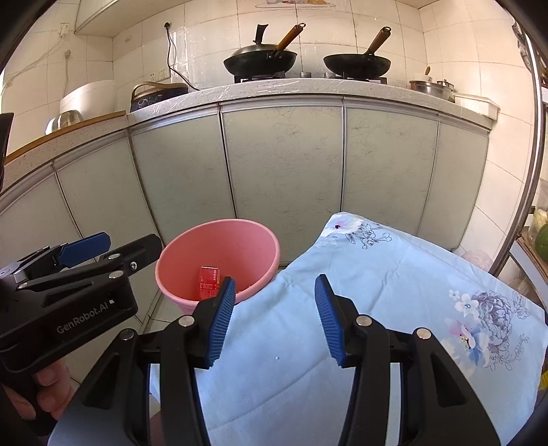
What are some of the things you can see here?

I can see a pink basin with a red item inside, a pale blue floral cloth, dark pans with wooden handles, a metal pot and a black gripper.

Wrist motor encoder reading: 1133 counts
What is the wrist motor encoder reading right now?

The wrist motor encoder reads 1133 counts.

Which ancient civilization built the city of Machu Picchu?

The Inca

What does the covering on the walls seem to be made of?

The walls seem to be covered in glossy ceramic tiles.

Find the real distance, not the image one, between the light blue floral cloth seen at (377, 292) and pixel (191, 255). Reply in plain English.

About 357 mm apart.

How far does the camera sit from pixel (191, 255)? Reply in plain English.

It's roughly 418 mm from the lens.

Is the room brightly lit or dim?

The room is brightly lit, with most things easy to see.

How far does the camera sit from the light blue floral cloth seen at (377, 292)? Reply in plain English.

Looks like 265 mm.

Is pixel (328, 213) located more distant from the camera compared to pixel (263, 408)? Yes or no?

Yes.

